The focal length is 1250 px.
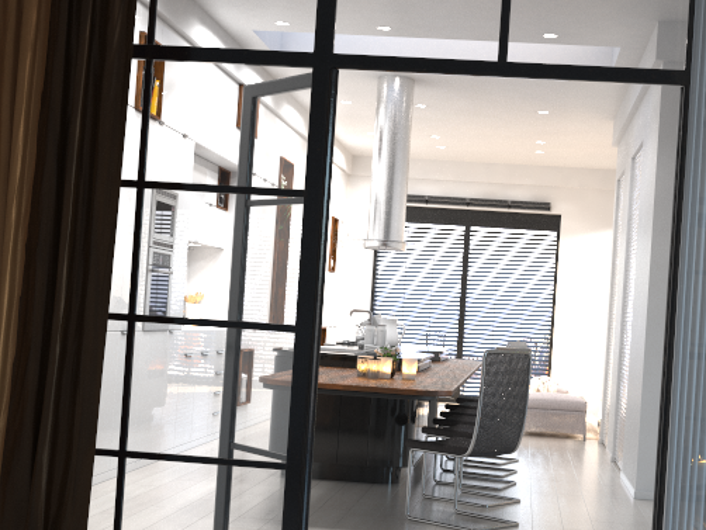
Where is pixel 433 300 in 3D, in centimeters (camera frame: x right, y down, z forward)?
(114, 49, 1741)

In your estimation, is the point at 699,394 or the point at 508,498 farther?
the point at 508,498

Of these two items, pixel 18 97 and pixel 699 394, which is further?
pixel 18 97

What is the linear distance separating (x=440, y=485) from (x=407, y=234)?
9244 millimetres

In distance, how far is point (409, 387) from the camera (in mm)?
6676

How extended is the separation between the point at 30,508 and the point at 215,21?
194 cm

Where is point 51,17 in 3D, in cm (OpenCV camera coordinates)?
(-110, -90, 463)

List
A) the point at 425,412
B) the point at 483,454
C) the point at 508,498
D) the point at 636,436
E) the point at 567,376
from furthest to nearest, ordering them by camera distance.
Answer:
the point at 567,376 → the point at 425,412 → the point at 636,436 → the point at 508,498 → the point at 483,454

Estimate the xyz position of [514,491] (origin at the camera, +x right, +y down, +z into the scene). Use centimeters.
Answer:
(112, 158, 860)

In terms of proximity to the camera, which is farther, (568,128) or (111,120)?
(568,128)

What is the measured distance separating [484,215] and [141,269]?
503 inches

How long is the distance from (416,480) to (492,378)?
85.7 inches

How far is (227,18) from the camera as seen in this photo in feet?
15.9

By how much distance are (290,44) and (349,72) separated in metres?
6.68

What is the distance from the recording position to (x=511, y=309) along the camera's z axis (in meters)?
17.3

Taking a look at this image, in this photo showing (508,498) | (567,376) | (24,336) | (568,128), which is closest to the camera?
(24,336)

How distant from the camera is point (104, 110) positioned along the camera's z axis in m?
4.50

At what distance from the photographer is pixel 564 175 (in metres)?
17.0

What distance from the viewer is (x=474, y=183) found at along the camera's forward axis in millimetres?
17225

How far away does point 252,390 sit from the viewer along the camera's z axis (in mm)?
4754

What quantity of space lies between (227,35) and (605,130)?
30.8 feet

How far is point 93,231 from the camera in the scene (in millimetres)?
4468

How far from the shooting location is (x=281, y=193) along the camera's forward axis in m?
4.77
